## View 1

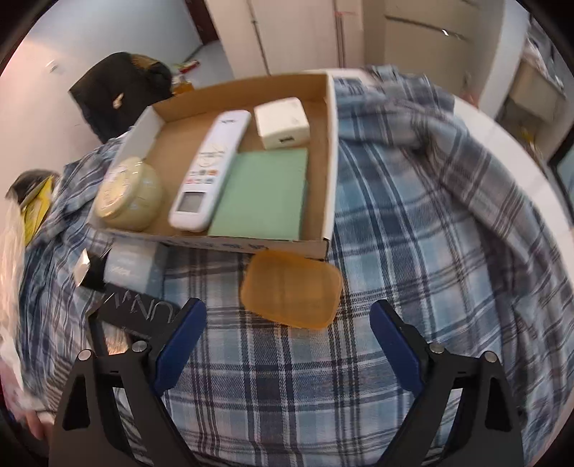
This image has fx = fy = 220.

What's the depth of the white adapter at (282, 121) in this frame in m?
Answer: 0.179 m.
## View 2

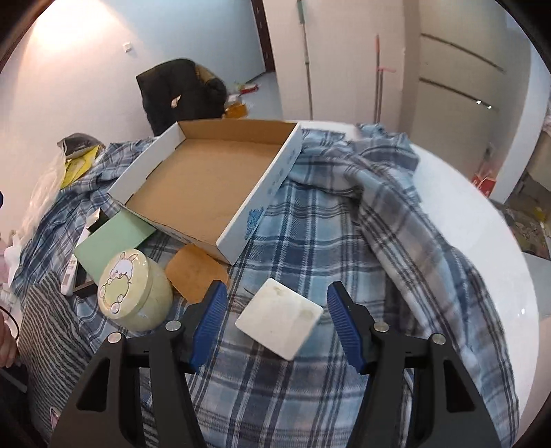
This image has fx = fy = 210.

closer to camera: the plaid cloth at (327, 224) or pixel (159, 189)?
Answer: The plaid cloth at (327, 224).
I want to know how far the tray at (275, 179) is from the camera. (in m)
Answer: 0.215 m.
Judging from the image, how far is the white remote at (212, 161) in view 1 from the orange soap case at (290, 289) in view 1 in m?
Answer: 0.131 m.
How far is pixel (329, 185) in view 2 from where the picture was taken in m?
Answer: 0.219 m.
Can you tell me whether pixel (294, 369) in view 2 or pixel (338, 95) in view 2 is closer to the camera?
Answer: Pixel (294, 369) in view 2.
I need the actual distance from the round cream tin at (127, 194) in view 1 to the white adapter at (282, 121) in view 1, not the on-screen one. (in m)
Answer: 0.151 m.
